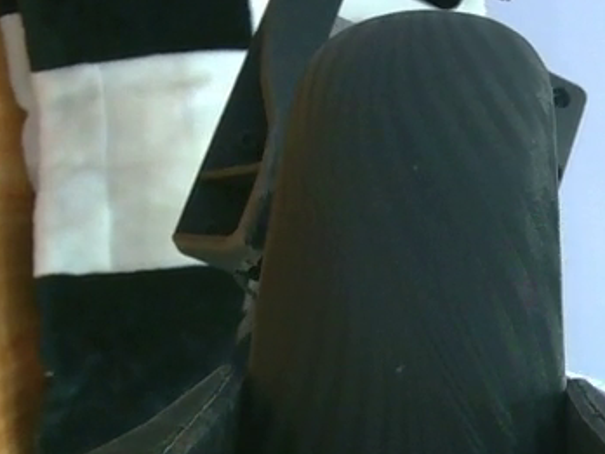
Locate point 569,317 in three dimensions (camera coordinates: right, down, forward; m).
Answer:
(0.292, 0.098, 0.786)

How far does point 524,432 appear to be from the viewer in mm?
121

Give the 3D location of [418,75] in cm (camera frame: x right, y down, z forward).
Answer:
(2.3, -2.9, 14.6)

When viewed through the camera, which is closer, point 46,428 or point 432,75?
point 432,75

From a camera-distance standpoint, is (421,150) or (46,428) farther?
(46,428)

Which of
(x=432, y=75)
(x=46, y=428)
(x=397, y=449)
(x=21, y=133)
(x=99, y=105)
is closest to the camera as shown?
(x=397, y=449)

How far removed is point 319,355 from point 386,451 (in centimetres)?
2.1

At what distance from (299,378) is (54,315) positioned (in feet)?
1.263

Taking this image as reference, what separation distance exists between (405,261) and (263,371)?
1.30 inches

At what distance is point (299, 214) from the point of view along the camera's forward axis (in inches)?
5.72

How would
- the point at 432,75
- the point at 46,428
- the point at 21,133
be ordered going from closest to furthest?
the point at 432,75
the point at 46,428
the point at 21,133

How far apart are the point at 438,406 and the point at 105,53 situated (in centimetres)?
45.4

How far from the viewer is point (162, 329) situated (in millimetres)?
516

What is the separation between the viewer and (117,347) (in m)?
0.503

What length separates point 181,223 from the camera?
0.233m

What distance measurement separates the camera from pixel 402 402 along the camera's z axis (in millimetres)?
123

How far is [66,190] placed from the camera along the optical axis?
0.512 meters

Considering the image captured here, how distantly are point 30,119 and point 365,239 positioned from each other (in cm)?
46.6

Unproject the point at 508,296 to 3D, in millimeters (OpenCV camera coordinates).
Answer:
(37, 12, 131)

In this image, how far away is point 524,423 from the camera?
0.400 ft

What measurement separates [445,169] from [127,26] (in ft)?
1.410

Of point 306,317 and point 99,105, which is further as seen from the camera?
point 99,105

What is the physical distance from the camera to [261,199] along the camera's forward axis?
7.16 inches
